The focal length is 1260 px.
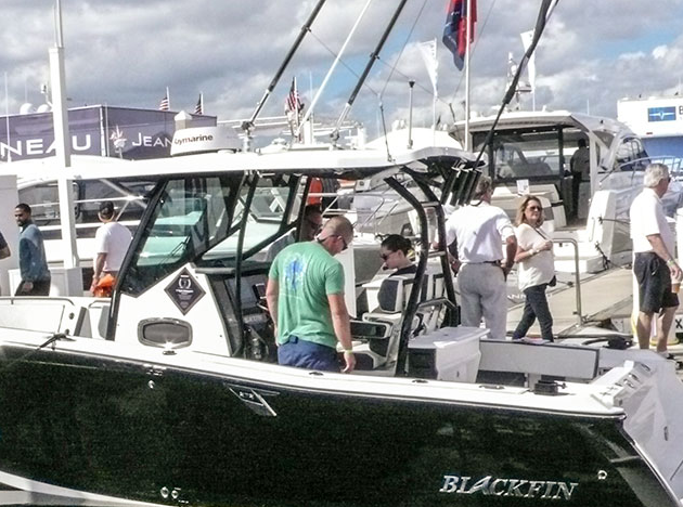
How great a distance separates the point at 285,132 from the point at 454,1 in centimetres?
996

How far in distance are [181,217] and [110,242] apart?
418cm

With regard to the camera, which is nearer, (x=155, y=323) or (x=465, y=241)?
(x=155, y=323)

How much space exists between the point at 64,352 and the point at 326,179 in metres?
1.94

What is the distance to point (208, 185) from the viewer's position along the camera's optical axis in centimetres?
786

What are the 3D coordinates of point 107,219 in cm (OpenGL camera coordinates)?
(-228, 33, -1231)

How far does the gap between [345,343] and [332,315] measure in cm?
18

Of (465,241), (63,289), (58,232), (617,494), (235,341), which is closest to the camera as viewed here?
(617,494)

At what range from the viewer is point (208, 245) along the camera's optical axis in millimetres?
7775

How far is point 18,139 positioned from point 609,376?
89.0 ft

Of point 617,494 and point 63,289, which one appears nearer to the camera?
point 617,494

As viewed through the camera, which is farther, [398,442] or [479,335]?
[479,335]

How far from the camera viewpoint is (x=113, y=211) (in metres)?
12.4

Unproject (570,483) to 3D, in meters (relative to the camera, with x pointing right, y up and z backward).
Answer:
(1.16, -1.17, -6.40)

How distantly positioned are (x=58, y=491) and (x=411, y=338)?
2.30 meters

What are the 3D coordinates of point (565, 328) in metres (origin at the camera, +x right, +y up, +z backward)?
(2.28, -0.77, -12.88)

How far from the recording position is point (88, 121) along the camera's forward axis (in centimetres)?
3092

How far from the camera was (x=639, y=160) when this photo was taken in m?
24.3

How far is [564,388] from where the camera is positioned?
261 inches

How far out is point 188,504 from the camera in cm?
722

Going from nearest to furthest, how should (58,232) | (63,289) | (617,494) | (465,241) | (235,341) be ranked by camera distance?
(617,494) < (235,341) < (465,241) < (63,289) < (58,232)

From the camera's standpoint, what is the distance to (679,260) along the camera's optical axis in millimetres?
14020

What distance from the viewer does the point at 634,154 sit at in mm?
24209
